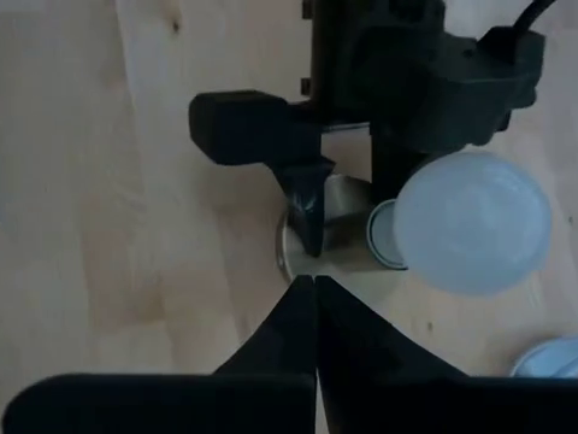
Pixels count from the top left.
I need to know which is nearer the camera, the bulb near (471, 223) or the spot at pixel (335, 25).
The bulb near (471, 223) sits closer.
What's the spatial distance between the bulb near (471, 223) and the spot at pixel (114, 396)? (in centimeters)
Somewhere around 14.2 cm.
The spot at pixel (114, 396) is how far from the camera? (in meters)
Roughly 0.035 m from the viewpoint.
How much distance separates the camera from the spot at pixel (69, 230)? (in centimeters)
The depth is 23.8 cm.
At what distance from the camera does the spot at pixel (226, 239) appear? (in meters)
Roughly 0.265 m.
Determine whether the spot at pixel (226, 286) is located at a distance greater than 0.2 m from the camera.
yes
